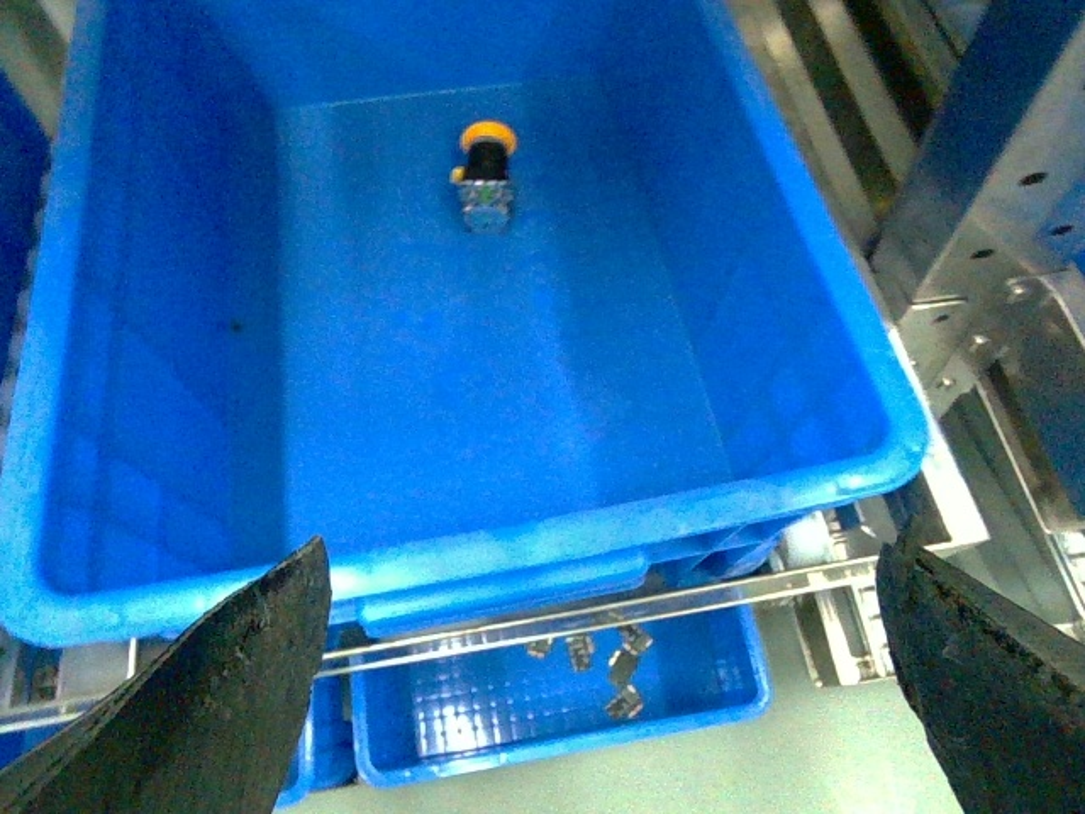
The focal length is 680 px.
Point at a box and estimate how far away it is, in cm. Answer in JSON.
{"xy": [511, 557], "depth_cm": 23.0}
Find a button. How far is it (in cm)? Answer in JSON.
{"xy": [484, 170], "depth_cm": 48.2}
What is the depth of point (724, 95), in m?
0.365
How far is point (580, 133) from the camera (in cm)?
53.7
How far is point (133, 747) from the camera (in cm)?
6.4
